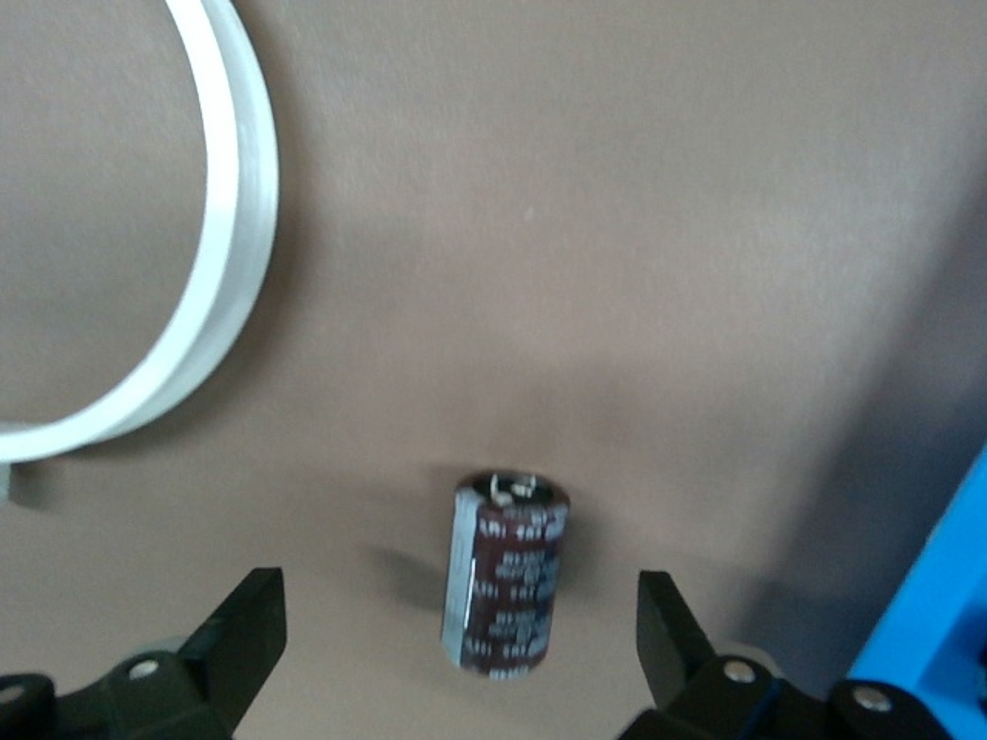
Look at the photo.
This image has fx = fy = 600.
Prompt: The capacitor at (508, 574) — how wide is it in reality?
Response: approximately 1.1 inches

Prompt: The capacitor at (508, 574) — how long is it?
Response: approximately 2.1 inches

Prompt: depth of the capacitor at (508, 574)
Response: approximately 5.8 inches

